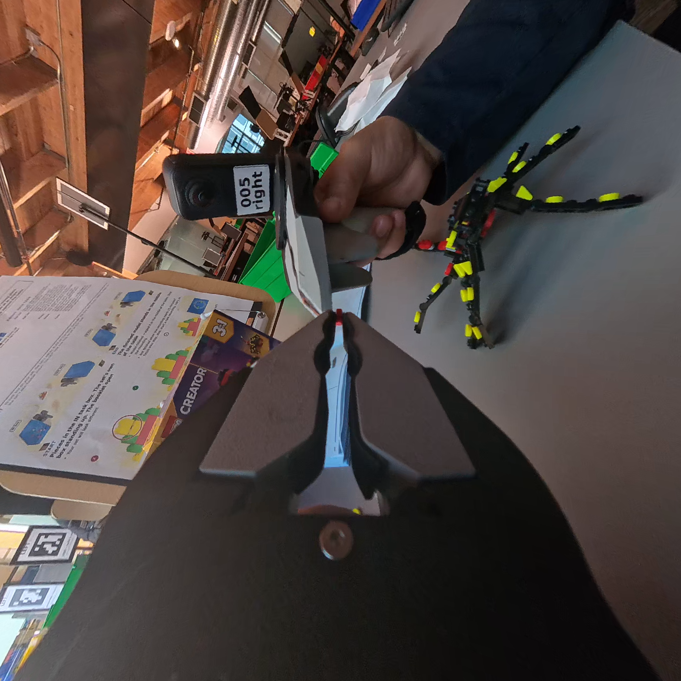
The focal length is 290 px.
What's the z-distance of the black-and-yellow lego model at (x=475, y=236) from the camera? Tell me briefly.
Maybe 0.172 metres.
Which is nearest the camera out of pixel (x=404, y=247) and the desk at (x=571, y=368)? Tell me briefly.
the desk at (x=571, y=368)
Work out whether pixel (x=150, y=409) or pixel (x=612, y=217) is the more distant one. Tell me briefly.
Farther: pixel (x=150, y=409)
Depth reading at pixel (x=657, y=626)? Tell me briefly.
Roughly 0.092 metres from the viewpoint.
Compare the depth of pixel (x=646, y=389) and pixel (x=120, y=306); which is closer to the camera? Tell me briefly.
It looks like pixel (x=646, y=389) is nearer.
Next, the distance between pixel (x=657, y=626) and the black-and-yellow lego model at (x=475, y=236). Tell me briefly.
~0.175 metres
i need the depth for pixel (x=32, y=280)
Tell me briefly.
That's 0.474 metres.
